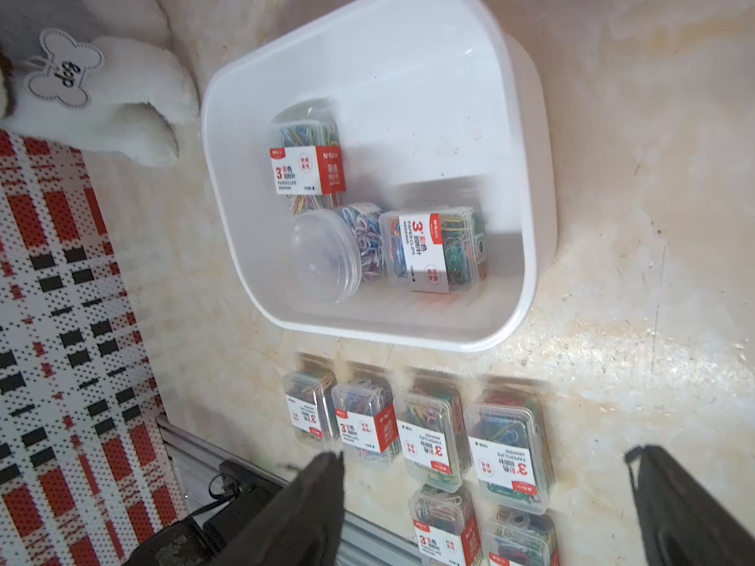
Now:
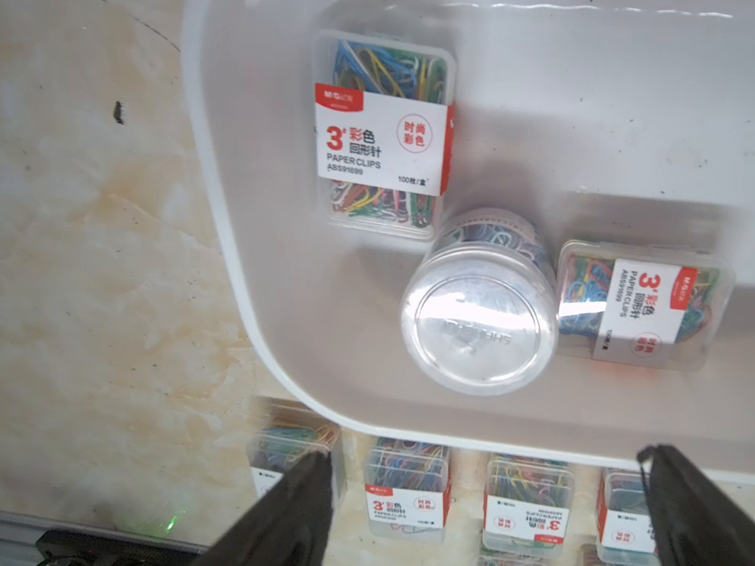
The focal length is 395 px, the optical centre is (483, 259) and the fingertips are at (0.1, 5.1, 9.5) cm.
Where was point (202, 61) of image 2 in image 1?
[209, 145]
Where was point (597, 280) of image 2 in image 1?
[395, 231]
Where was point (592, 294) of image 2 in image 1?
[396, 241]
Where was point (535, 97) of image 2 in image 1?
[369, 134]
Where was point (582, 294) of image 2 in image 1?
[392, 242]
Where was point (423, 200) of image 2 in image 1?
[317, 198]
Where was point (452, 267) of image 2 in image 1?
[305, 223]
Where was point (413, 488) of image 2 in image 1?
[358, 412]
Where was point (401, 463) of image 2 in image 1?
[353, 392]
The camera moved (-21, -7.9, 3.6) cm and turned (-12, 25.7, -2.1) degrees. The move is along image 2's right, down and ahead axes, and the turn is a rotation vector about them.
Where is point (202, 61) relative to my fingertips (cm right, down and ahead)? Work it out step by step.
Match in image 1: (209, 145)
Lens distortion: small
Corrected for the turn = (209, 145) rotated by (12, -25.7, 2.1) degrees = (-293, -106)
Parallax in x = -293 − 202 = -495 px
Pixels from centre = -293 − 483 = -776 px
Depth = (focal length × move right − pixels from centre × move ahead) ÷ parallax = (395 × (-21) − (-776) × 3.6) ÷ (-495) = (-8295 − (-2793.6)) ÷ (-495) = -5501.4 ÷ (-495) = 11.1 cm
Right of the camera ≈ -7.9 cm
Down from the camera ≈ -5.2 cm
From the fingertips = (right, down, depth) − fingertips = (-7.9, -5.2, 11.1) − (0.1, 5.1, 9.5) = (-8.0, -10.3, 1.6) cm
Is that point where the fingertips would close? no
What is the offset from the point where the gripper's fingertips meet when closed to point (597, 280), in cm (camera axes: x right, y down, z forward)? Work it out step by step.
Match in image 1: (395, 231)
Lens distortion: small
Corrected for the turn = (395, 231) rotated by (12, -25.7, 2.1) degrees = (164, 117)
Parallax in x = 164 − 597 = -433 px
Pixels from centre = 164 − 483 = -319 px
Depth = (focal length × move right − pixels from centre × move ahead) ÷ parallax = (395 × (-21) − (-319) × 3.6) ÷ (-433) = (-8295 − (-1148.4)) ÷ (-433) = -7146.6 ÷ (-433) = 16.5 cm
Right of the camera = (x − centre x) × depth ÷ focal length = (597 − 483) × 16.5 ÷ 395 = 4.8 cm
Down from the camera = (y − centre y) × depth ÷ focal length = (280 − 259) × 16.5 ÷ 395 = 0.9 cm
From the fingertips = (right, down, depth) − fingertips = (4.8, 0.9, 16.5) − (0.1, 5.1, 9.5) = (4.7, -4.2, 7.0) cm
Is that point where the fingertips would close? no
